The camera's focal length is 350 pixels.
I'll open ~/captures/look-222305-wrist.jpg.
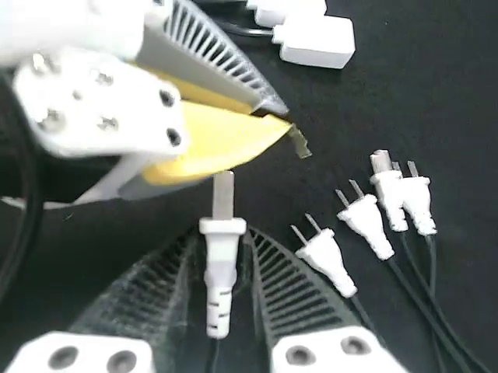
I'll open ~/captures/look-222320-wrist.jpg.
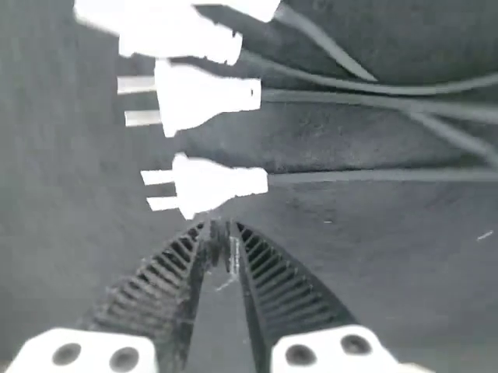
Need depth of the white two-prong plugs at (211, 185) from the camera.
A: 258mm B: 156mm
B

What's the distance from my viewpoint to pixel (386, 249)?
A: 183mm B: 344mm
A

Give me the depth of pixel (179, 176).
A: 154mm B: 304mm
A

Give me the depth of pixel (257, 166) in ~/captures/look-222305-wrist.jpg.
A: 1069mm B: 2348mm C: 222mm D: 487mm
C

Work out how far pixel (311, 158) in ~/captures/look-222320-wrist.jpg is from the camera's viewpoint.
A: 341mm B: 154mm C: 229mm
B

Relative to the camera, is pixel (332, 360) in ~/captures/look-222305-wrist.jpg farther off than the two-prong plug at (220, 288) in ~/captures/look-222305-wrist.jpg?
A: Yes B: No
B

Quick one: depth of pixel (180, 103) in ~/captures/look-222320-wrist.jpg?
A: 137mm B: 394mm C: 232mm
A

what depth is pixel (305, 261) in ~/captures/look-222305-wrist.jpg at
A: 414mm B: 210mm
B

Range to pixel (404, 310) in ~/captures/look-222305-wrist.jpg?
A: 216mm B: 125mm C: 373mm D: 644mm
A

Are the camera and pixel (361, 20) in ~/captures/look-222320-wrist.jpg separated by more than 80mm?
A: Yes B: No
A

